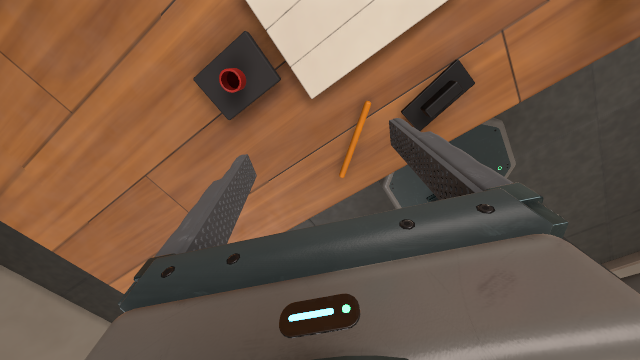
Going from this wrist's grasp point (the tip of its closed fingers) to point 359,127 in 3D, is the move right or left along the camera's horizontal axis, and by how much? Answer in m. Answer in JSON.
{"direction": "right", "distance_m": 0.060}

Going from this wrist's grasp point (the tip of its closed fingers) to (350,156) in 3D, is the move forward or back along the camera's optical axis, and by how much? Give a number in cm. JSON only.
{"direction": "forward", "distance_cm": 15.6}

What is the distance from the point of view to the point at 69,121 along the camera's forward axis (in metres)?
0.35

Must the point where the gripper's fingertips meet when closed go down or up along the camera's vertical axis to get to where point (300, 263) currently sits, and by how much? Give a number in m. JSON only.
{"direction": "down", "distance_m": 0.053}

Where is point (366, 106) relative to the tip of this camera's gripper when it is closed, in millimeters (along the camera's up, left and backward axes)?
(78, -68, -119)

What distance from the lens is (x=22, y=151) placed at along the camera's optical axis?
1.231ft

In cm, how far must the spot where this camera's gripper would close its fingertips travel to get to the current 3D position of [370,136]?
17.6

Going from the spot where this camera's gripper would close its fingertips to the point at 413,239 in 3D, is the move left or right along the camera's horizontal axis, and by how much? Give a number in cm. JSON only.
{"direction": "right", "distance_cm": 2.8}

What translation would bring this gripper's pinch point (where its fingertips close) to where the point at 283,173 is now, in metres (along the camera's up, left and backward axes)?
(-0.017, 0.063, -0.183)

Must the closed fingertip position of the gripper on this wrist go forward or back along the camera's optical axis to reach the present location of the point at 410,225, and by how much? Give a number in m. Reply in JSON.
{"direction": "back", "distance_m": 0.136}

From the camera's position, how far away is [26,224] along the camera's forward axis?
0.45 m

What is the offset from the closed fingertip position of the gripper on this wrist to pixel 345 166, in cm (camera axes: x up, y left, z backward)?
(-0.6, -4.3, -16.5)

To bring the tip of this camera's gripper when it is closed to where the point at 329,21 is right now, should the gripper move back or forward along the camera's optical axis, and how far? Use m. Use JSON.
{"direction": "forward", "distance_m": 0.071}

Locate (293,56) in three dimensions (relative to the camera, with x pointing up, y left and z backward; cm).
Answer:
(16.3, 3.5, -29.6)

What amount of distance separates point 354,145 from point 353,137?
0.042 ft

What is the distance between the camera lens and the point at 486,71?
0.31 m

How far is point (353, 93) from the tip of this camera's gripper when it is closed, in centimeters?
16.3

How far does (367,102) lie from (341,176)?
0.12m

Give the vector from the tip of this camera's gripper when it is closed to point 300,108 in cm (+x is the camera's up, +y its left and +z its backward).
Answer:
(7.9, 2.9, -13.1)
